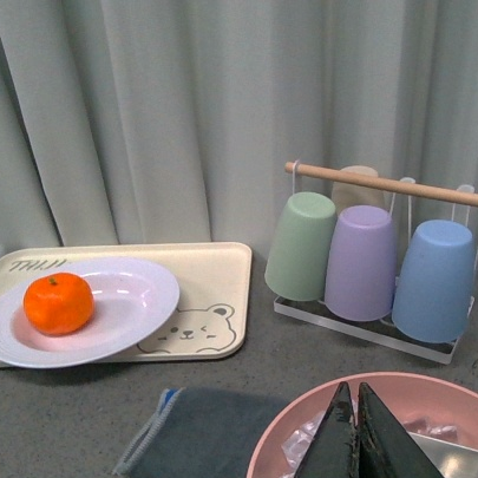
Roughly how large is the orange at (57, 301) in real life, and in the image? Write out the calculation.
Physical size ≈ 7.0 cm
Edges: (51, 275), (66, 333)
Apparent size = √((66 − 51)² + (333 − 275)²) = 60 px
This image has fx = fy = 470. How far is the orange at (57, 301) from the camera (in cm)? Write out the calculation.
Depth = focal length × physical size / apparent size = 470 × 7.0 / 60 = 54.8 cm
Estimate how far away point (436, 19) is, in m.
0.59
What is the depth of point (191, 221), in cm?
72.5
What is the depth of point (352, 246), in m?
0.47
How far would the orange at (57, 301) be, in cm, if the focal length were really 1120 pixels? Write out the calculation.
Depth = focal length × physical size / apparent size = 1120 × 7.0 / 60 = 130.7 cm
